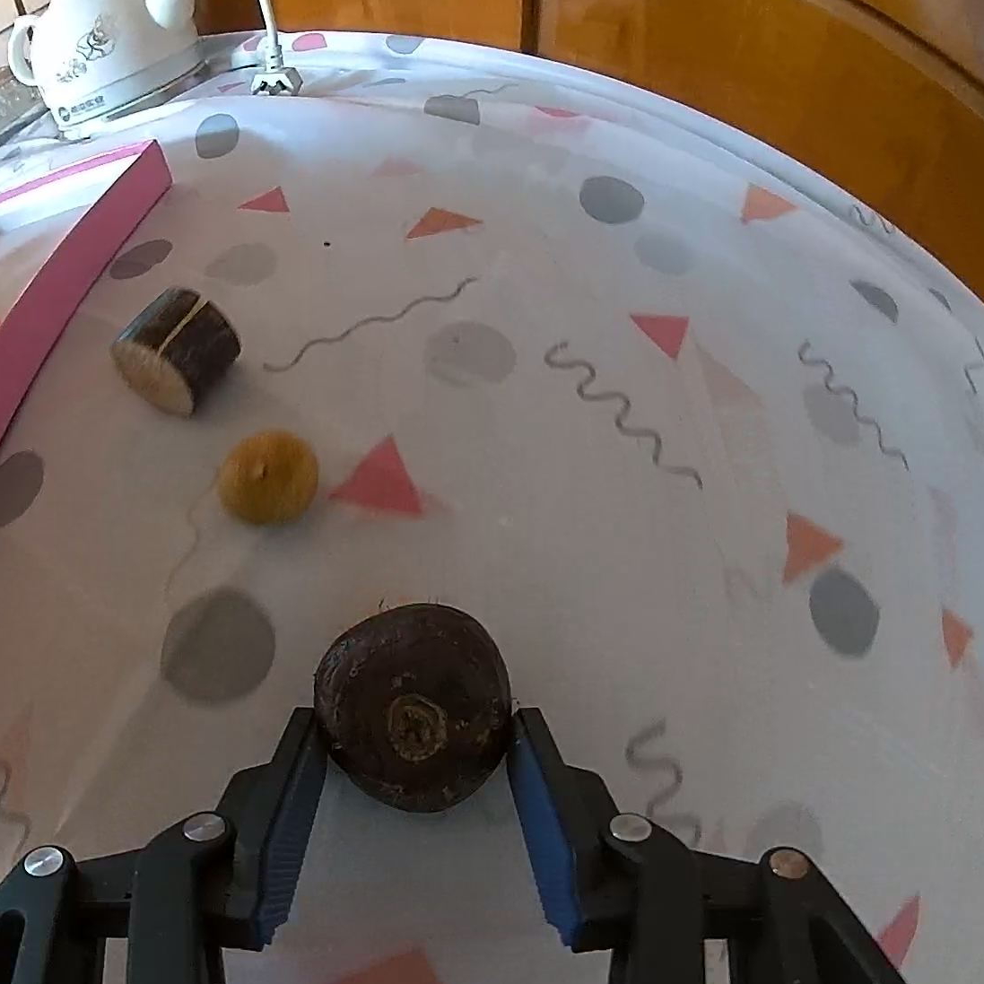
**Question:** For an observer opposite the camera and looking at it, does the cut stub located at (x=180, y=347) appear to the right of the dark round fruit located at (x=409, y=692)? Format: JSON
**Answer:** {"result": "yes"}

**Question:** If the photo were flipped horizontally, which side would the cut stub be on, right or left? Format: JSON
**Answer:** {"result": "right"}

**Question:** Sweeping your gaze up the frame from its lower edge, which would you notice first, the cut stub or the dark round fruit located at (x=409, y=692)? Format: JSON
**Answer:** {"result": "the dark round fruit"}

